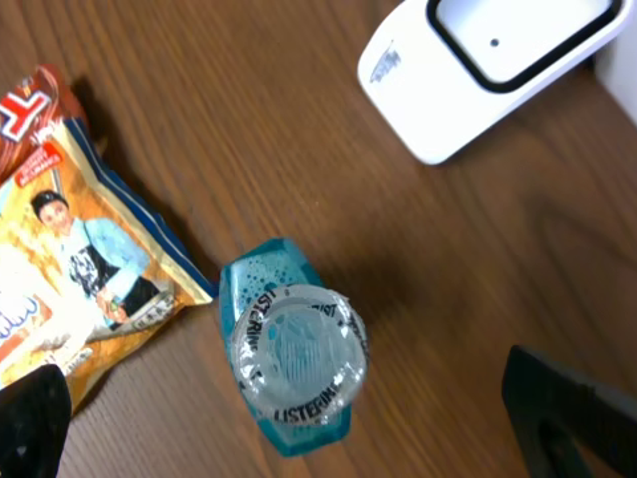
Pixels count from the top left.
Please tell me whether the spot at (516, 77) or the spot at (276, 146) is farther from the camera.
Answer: The spot at (276, 146).
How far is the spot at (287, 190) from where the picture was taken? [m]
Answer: Approx. 0.282 m.
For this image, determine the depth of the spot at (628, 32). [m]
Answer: Approx. 0.299 m.
